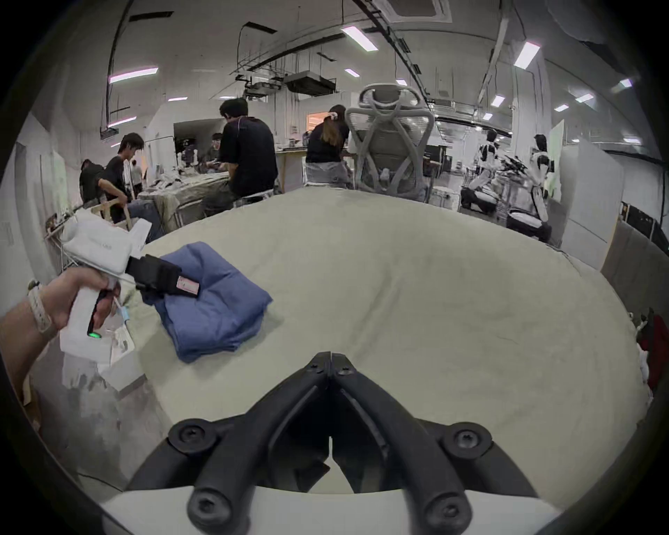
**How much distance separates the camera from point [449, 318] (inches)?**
Depth: 11.2 inches.

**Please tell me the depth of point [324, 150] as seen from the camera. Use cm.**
Roughly 138.0 centimetres from the viewpoint.

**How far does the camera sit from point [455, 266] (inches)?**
Roughly 16.4 inches from the viewpoint.

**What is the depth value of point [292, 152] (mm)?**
Looks like 1990 millimetres.

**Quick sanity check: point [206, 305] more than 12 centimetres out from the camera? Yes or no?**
yes

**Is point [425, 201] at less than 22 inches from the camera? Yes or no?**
no

